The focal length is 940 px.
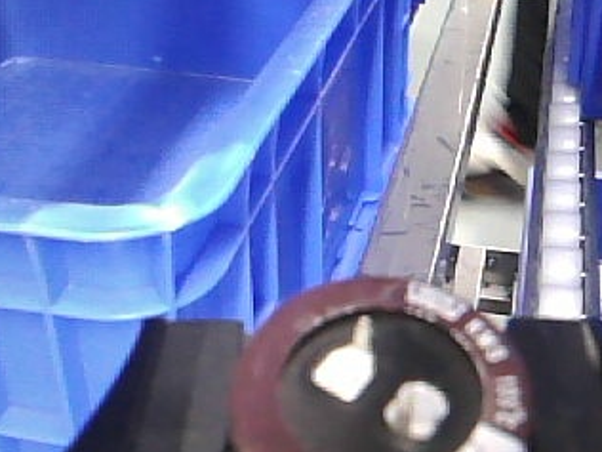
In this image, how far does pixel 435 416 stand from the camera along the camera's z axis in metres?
0.086

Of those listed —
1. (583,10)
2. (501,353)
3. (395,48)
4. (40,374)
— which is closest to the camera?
(501,353)

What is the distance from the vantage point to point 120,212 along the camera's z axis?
248 mm

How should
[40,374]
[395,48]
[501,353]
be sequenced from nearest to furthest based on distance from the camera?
[501,353]
[40,374]
[395,48]

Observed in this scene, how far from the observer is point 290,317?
95 millimetres

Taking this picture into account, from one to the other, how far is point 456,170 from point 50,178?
0.781 feet

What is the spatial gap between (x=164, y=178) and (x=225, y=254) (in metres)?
0.297

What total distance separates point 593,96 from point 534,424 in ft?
1.925

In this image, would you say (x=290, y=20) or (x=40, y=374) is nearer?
(x=40, y=374)

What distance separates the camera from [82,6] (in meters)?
0.661

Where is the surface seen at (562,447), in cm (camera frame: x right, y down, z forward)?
(2.5, 2.1, 9.0)

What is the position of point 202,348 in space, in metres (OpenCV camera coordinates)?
(-0.010, 0.013, 0.104)

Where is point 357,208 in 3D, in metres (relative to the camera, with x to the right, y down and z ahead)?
(0.031, -0.009, 0.521)

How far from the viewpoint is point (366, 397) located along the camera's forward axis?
8.8 centimetres

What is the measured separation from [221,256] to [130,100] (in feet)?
1.269

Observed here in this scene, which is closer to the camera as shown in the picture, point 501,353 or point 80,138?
point 501,353

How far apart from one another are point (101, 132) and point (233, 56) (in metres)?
0.108

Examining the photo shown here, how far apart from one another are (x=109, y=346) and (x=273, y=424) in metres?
0.191

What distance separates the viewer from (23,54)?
0.687m

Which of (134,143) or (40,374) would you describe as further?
(134,143)

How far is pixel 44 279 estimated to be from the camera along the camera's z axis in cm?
25.4

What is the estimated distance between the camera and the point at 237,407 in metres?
0.088

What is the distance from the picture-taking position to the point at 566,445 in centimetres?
9.0
